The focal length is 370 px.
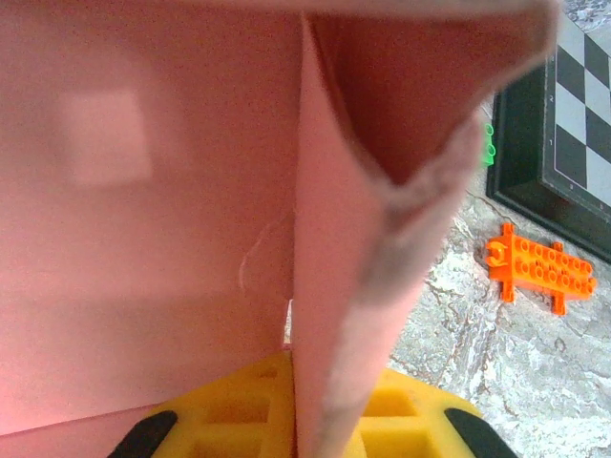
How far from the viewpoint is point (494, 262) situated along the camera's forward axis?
0.876ft

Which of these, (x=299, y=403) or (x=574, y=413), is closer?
(x=299, y=403)

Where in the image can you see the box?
(143, 191)

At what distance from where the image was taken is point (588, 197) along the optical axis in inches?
11.03

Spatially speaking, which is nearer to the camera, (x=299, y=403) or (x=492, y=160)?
(x=299, y=403)

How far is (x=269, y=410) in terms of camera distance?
0.214 feet

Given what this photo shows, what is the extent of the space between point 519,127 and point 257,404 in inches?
11.66

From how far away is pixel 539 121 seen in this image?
10.79 inches

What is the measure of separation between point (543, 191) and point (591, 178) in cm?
5.5

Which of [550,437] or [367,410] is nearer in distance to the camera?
[367,410]

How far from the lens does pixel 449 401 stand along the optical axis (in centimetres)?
6.6

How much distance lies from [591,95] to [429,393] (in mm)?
358

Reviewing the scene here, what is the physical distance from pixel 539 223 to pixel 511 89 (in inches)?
4.48

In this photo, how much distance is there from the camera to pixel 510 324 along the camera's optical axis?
0.277 meters

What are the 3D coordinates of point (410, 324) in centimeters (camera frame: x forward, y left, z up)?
(23.5, -6.6, -6.0)

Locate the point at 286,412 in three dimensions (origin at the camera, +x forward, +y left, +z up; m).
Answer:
(0.065, 0.003, -0.032)

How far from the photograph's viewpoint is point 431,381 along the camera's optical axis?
23.4 cm

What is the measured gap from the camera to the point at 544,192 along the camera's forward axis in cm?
27.0
